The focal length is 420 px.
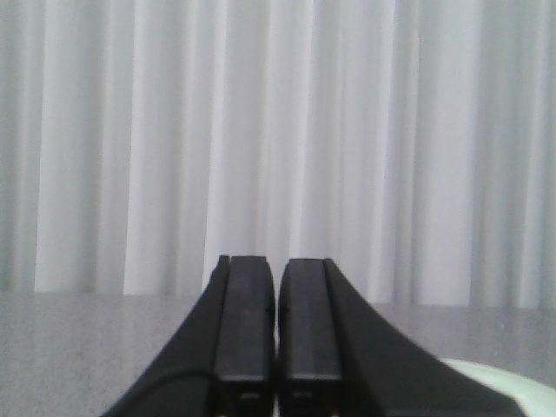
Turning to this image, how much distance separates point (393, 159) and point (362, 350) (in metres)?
0.692

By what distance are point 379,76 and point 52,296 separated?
0.660m

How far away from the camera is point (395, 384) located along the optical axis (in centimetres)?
6.3

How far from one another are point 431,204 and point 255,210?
309mm

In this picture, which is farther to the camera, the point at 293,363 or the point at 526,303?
the point at 526,303

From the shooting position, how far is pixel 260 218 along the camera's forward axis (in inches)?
29.69

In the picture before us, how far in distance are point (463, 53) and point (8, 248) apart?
33.52 inches

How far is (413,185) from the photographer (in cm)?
76.5

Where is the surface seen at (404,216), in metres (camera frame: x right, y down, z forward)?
(0.223, 0.049, 0.758)

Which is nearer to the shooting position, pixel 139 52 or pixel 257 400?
pixel 257 400

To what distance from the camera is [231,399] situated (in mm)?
72

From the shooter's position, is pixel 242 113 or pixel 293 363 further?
pixel 242 113

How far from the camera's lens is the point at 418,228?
765mm

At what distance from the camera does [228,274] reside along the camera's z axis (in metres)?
0.106

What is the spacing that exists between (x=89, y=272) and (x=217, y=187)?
0.886 ft

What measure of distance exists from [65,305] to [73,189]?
0.625ft

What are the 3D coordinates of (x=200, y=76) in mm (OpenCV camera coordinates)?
(-136, -196, 738)

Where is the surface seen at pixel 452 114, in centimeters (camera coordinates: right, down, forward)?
(29.7, -12.9, 73.5)

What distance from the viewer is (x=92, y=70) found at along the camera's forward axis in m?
0.741

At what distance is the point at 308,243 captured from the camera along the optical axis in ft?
2.441

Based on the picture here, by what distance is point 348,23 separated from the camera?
0.738 m
